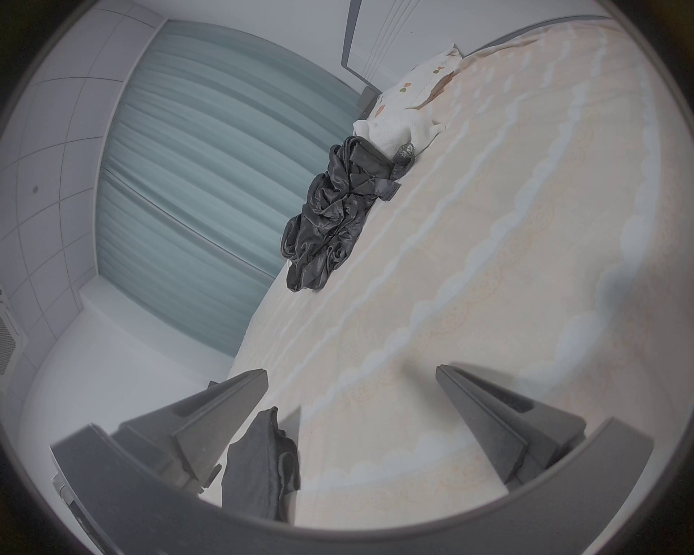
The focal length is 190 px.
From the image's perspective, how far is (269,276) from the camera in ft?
5.775

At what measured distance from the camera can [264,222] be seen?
1.488 m

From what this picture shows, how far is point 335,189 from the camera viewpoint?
1.127 feet

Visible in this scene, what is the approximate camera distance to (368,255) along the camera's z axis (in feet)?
0.827

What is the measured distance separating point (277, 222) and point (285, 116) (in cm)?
83.7

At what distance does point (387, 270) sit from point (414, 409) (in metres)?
0.133

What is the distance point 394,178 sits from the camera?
0.311 metres

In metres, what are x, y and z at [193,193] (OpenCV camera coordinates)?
(-1.327, -0.730, 1.254)

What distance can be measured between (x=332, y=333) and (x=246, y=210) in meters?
1.583

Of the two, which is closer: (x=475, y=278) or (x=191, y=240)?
(x=475, y=278)

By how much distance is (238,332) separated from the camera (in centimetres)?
210.8

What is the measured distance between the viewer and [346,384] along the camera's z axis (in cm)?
15.4

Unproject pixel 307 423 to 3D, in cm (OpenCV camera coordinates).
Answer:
(-4.2, 15.4, 16.7)

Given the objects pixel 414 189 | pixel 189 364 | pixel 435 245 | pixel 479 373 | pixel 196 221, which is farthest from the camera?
pixel 189 364

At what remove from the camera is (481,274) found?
0.332 feet

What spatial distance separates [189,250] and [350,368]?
6.825 ft

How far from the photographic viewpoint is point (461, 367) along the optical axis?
0.278 feet

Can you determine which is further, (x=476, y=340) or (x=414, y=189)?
(x=414, y=189)

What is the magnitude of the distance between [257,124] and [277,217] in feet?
2.481

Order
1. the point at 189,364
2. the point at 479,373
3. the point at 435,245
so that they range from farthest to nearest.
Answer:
the point at 189,364
the point at 435,245
the point at 479,373

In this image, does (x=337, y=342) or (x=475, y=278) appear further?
(x=337, y=342)

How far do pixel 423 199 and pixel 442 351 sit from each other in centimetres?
17.4

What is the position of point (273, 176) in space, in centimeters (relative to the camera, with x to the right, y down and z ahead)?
(-57.6, -79.5, 130.7)
